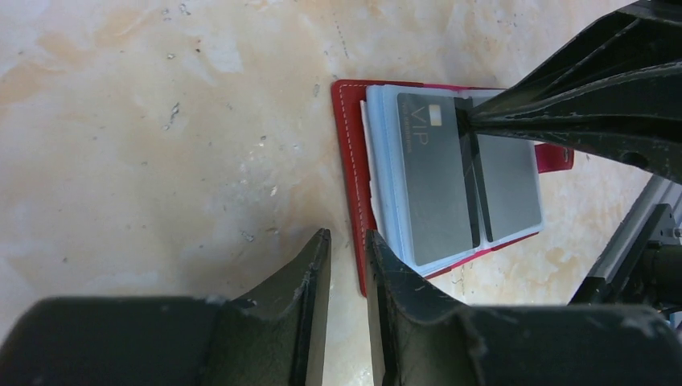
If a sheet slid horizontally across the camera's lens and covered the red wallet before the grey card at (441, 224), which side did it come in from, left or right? right
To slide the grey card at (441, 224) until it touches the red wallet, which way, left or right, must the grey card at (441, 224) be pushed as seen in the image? right
